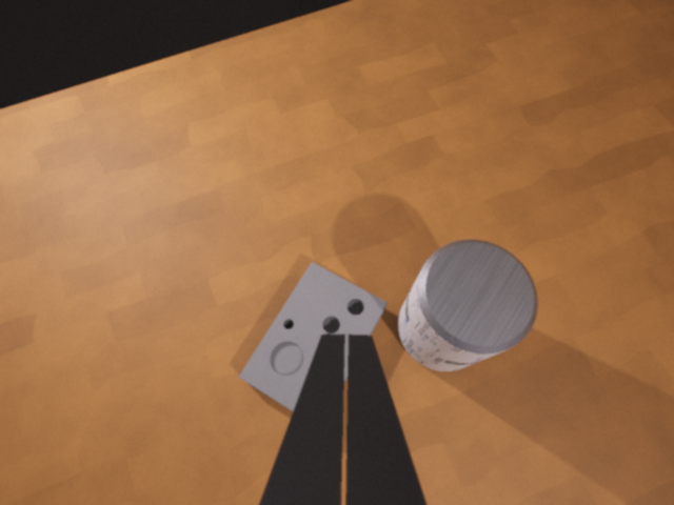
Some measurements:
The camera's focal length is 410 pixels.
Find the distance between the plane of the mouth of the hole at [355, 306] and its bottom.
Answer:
About 0.015 meters
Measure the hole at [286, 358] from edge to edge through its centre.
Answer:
About 0.027 meters
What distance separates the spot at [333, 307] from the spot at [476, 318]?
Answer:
About 0.129 meters
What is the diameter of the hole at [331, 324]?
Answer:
About 0.014 meters
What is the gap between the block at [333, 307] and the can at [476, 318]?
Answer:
About 0.013 meters
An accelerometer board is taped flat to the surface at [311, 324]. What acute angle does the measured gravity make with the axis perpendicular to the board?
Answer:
About 0°
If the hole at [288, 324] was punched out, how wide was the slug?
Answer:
About 0.009 meters
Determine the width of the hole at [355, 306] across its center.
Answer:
About 0.014 meters
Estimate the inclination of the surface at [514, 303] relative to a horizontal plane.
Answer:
About 0°
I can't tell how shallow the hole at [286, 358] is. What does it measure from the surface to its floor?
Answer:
About 0.003 meters
